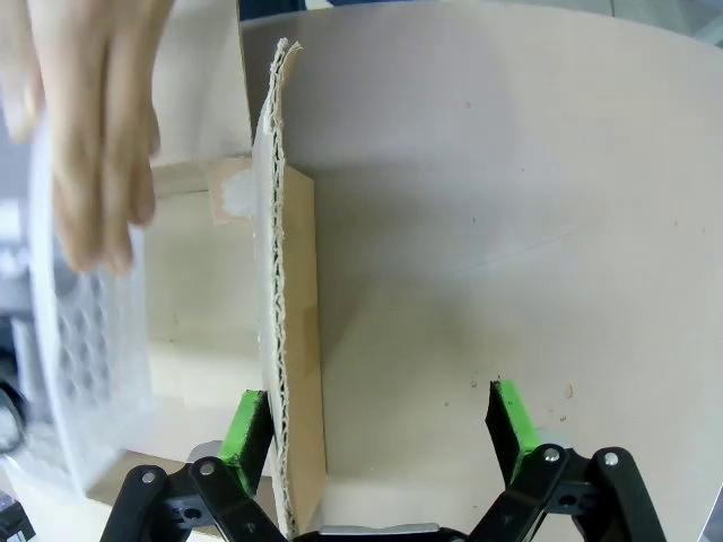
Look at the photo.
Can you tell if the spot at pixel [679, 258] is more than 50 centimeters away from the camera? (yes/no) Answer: no
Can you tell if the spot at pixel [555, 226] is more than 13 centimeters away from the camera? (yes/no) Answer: yes
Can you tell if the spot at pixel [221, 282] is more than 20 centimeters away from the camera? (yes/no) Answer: yes
